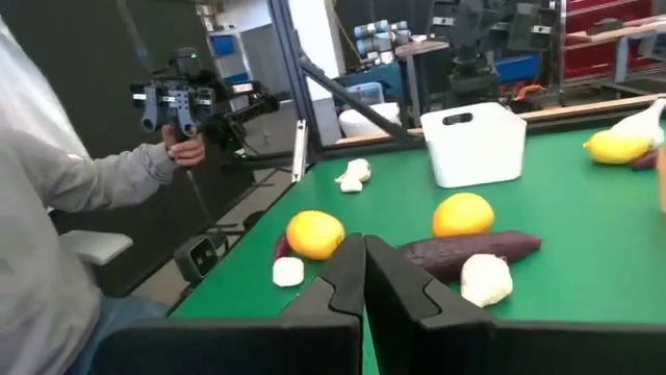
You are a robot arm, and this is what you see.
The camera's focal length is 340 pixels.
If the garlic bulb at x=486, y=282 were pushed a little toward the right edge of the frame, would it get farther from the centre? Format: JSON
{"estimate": "yes"}
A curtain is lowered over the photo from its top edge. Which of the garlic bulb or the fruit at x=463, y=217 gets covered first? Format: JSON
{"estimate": "the fruit"}
